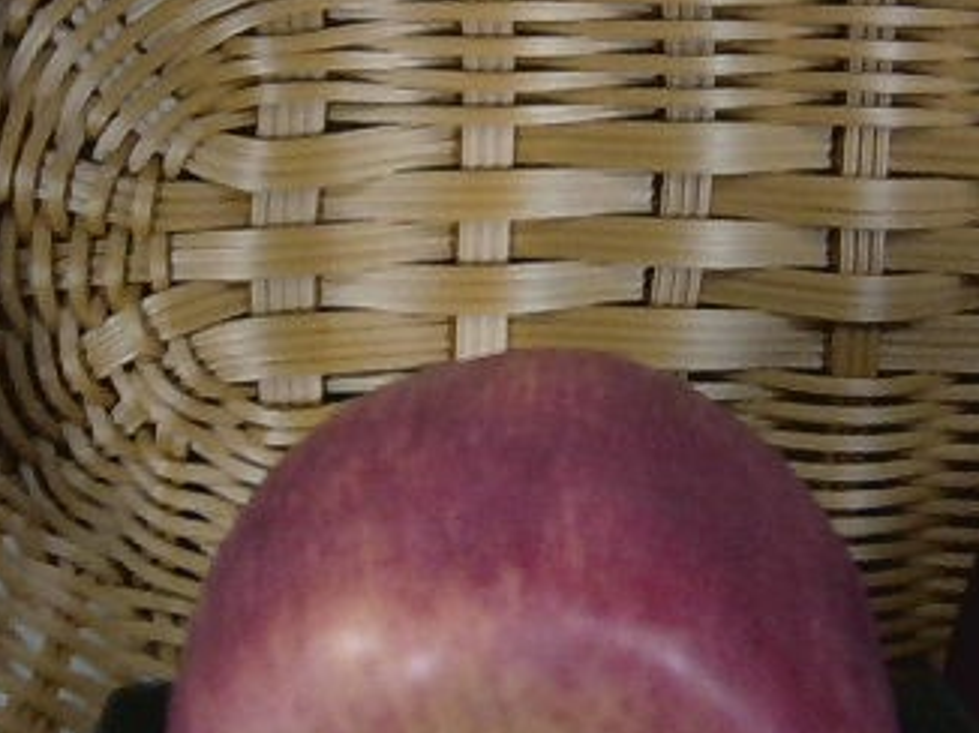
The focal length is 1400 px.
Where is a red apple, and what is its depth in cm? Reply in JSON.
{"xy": [536, 674], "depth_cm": 11.3}
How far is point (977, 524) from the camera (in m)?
0.260
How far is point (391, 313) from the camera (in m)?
0.240
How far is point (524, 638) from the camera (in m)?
0.114
